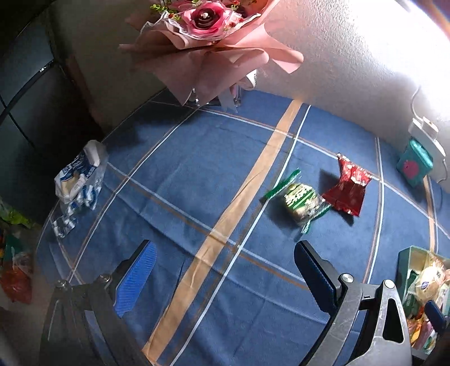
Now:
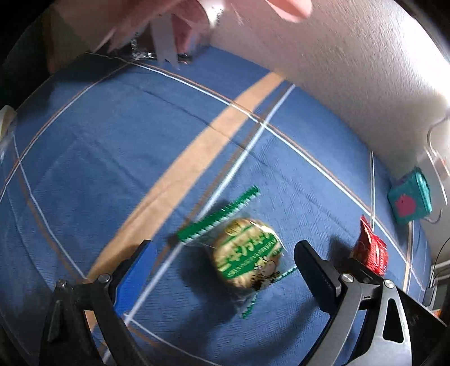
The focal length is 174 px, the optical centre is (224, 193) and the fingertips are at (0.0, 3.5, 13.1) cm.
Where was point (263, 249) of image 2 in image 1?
[307, 195]
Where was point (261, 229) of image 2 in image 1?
[304, 186]
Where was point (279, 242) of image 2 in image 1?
[315, 192]
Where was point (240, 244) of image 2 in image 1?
[296, 193]
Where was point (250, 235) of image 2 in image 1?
[300, 189]
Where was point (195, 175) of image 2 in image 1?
[267, 169]
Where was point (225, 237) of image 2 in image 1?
[288, 191]
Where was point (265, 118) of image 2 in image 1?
[296, 134]
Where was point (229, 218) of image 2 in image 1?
[288, 184]
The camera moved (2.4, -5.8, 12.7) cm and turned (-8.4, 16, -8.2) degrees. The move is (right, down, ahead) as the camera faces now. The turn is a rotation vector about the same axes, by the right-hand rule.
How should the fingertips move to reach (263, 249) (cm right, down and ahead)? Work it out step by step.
Same point in image 1: (307, 195)
Lens distortion: small
With the camera's turn undone = (307, 195) rotated by (8.4, -16, 8.2) degrees = (254, 178)
Parallax in y = 178 - 249 = -71 px
Pixels from centre = 178 - 193 = -15 px
Depth = (focal length × move down - pixels from centre × move ahead) / parallax = (174 × (-5.8) - (-15) × 12.7) / (-71) = (-1009.2 - (-190.5)) / (-71) = -818.7 / (-71) = 11.5 cm
Right of the camera ≈ 2.8 cm
Down from the camera ≈ 3.9 cm
Offset = (right, down, depth) - fingertips = (2.8, 3.9, 11.5) - (0.0, 3.5, 13.1) = (2.8, 0.4, -1.6) cm
Between the fingers? maybe
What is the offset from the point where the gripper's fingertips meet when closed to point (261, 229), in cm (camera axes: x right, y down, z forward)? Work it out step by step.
Same point in image 1: (304, 186)
Lens distortion: small
With the camera's turn undone = (304, 186) rotated by (8.4, -16, 8.2) degrees = (253, 169)
Parallax in y = 169 - 229 = -60 px
Pixels from centre = 169 - 193 = -24 px
Depth = (focal length × move down - pixels from centre × move ahead) / parallax = (174 × (-5.8) - (-24) × 12.7) / (-60) = (-1009.2 - (-304.8)) / (-60) = -704.4 / (-60) = 11.7 cm
Right of the camera ≈ 2.6 cm
Down from the camera ≈ 2.6 cm
Offset = (right, down, depth) - fingertips = (2.6, 2.6, 11.7) - (0.0, 3.5, 13.1) = (2.6, -0.9, -1.4) cm
Between the fingers? maybe
